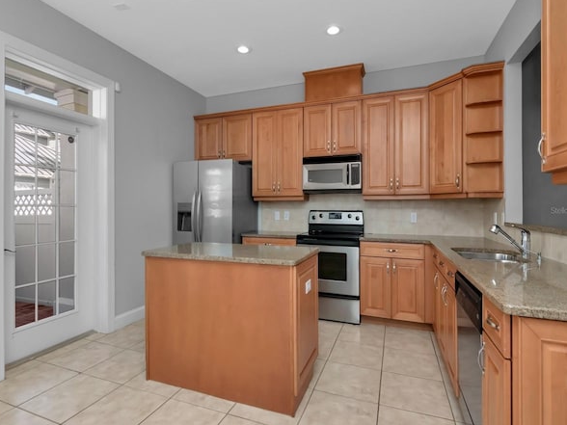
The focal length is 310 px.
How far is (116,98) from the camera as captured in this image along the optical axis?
306 centimetres

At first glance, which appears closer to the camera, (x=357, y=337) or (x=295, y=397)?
(x=295, y=397)

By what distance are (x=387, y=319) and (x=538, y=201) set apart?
174 cm

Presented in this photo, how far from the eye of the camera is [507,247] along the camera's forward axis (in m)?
2.57

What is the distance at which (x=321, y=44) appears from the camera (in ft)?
10.1

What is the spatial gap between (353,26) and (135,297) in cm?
347

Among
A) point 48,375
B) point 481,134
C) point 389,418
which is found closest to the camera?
point 389,418

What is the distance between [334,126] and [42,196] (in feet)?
9.77

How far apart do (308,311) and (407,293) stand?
1.52 metres

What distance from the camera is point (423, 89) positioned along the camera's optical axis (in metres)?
3.26

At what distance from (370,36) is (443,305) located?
2489 mm

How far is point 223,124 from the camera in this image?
4.13 meters

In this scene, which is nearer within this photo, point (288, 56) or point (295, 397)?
point (295, 397)

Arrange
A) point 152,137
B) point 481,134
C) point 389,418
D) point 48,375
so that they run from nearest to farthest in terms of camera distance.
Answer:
point 389,418 < point 48,375 < point 481,134 < point 152,137

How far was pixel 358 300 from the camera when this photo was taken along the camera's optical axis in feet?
10.8

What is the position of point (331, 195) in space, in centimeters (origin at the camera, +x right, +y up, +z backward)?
(61, 23, -398)

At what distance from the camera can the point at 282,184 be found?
3.87 meters

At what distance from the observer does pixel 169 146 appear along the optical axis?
3.79 metres

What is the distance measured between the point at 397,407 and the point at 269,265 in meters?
1.18

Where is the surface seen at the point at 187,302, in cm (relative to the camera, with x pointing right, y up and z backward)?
(-64, -60, -204)

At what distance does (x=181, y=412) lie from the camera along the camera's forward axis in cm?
184

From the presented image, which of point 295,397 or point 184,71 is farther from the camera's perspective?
point 184,71

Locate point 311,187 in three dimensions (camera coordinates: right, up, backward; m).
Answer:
(0.34, 0.30, -3.68)
